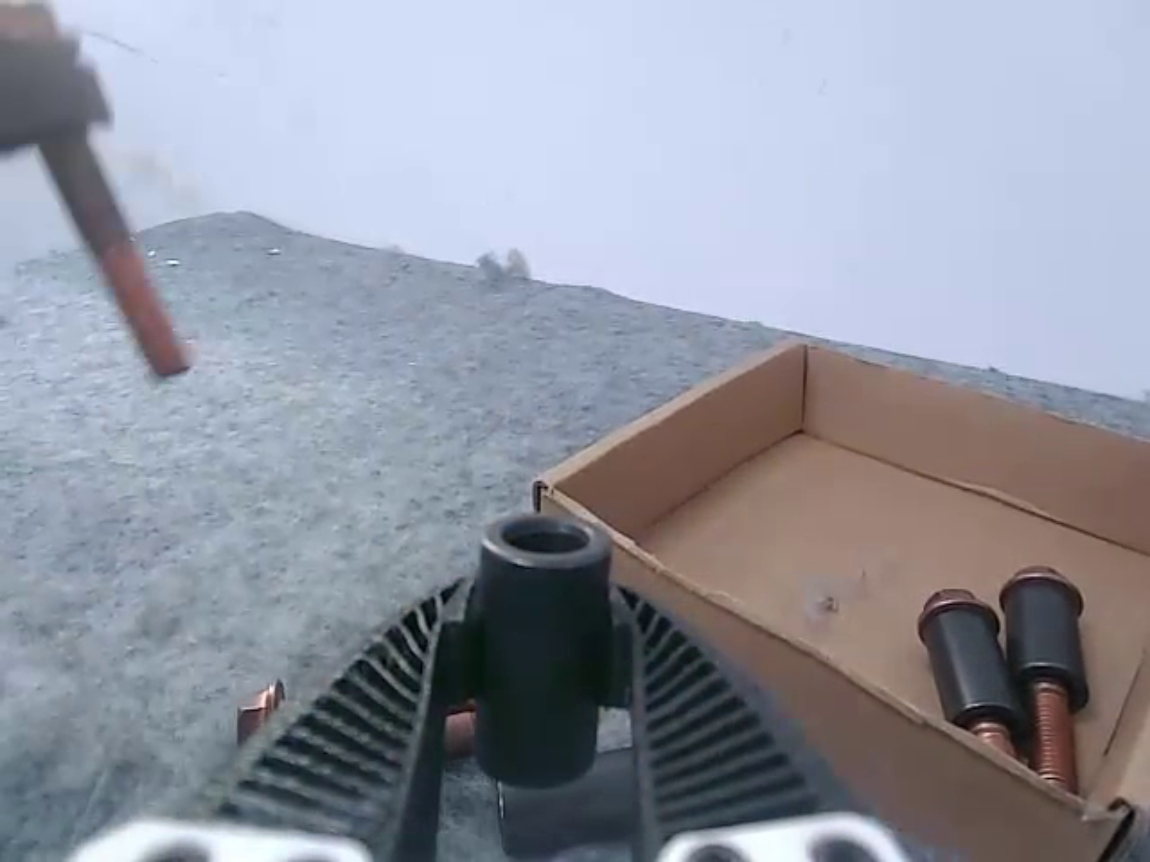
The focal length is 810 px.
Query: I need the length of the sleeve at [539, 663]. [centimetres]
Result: 3.8
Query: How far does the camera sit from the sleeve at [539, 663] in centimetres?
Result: 11.0
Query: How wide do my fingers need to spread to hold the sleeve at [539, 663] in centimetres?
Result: 2.0
